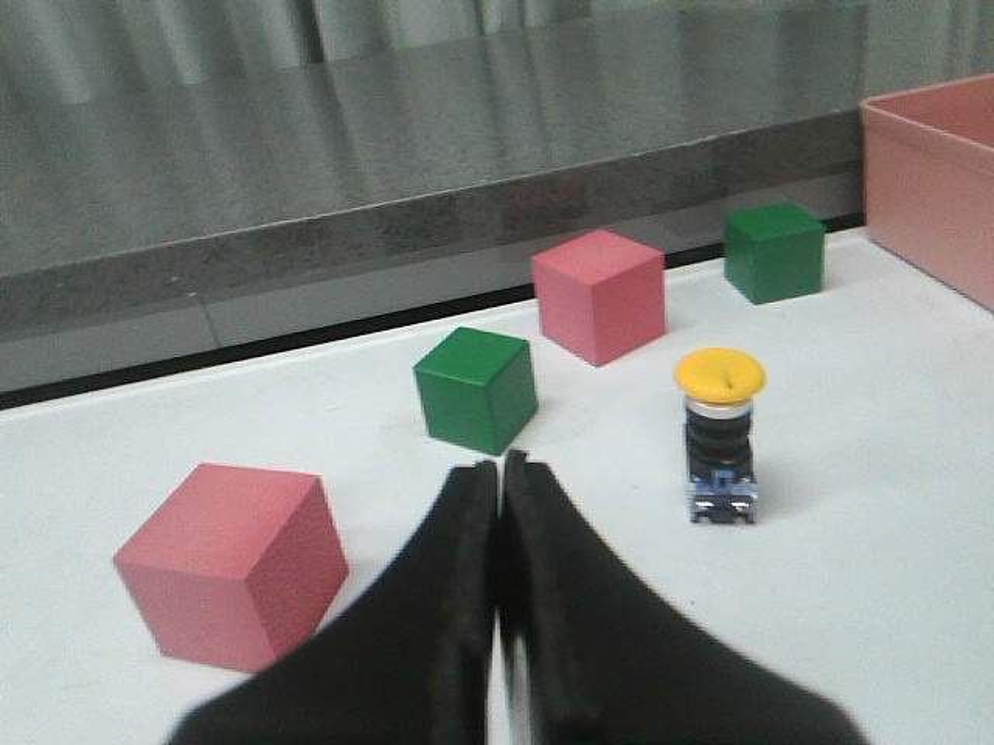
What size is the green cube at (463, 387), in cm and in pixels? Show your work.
True size: about 7.1 cm
Edges: (416, 378), (536, 402)
Size in pixels = sqrt((536 - 416)^2 + (402 - 378)^2) = 122 px
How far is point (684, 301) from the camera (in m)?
0.533
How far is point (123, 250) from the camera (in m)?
0.487
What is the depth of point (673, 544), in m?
0.350
